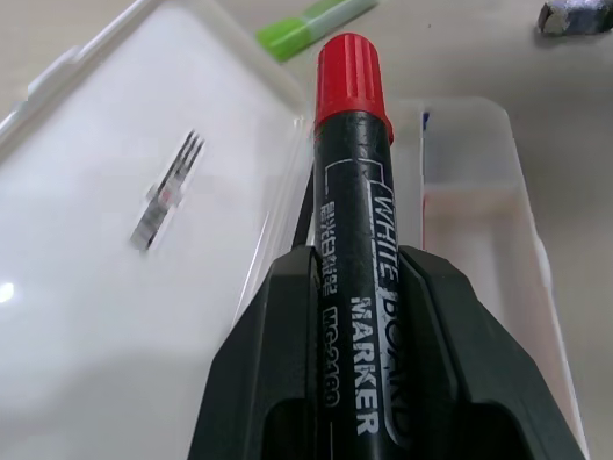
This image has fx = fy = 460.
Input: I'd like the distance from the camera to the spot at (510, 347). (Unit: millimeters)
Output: 62
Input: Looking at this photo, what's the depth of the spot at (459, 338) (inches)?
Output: 2.5
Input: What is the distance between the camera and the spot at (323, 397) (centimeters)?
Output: 7.1
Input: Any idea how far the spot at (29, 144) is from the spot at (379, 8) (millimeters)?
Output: 260
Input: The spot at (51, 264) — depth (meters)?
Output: 0.102
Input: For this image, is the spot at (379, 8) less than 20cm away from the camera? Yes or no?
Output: no
